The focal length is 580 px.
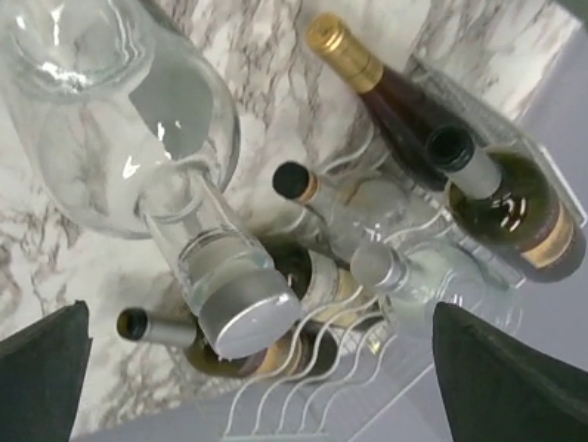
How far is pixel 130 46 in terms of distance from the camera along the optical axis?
0.784ft

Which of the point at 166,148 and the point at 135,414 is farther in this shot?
the point at 135,414

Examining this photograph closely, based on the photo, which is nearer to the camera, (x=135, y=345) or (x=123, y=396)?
(x=135, y=345)

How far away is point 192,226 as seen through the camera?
21.3cm

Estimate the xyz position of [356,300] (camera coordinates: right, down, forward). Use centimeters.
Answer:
(6.4, 8.2, 59.1)

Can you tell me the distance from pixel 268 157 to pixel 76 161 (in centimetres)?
28.2

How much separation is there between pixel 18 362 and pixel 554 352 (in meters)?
0.720

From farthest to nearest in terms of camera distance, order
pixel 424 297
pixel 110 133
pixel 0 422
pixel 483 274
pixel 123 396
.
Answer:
pixel 123 396
pixel 483 274
pixel 424 297
pixel 110 133
pixel 0 422

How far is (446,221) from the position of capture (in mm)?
475

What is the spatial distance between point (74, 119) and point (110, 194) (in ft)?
0.107

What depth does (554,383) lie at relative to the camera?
87 millimetres

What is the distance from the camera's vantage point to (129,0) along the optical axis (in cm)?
25.7

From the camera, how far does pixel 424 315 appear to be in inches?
18.37

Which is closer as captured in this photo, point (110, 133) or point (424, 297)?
point (110, 133)

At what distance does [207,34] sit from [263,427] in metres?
0.399

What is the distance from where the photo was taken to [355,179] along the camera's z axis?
56.7cm

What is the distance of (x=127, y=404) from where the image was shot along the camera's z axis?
647mm

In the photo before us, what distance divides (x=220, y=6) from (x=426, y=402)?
693 mm

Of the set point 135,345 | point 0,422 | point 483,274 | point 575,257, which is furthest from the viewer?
point 135,345

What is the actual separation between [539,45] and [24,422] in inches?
24.62

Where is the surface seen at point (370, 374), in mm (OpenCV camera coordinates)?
(88, 179, 672)

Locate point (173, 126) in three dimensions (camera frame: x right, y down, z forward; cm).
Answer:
(-4.8, -3.7, 23.0)

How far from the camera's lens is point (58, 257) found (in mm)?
449
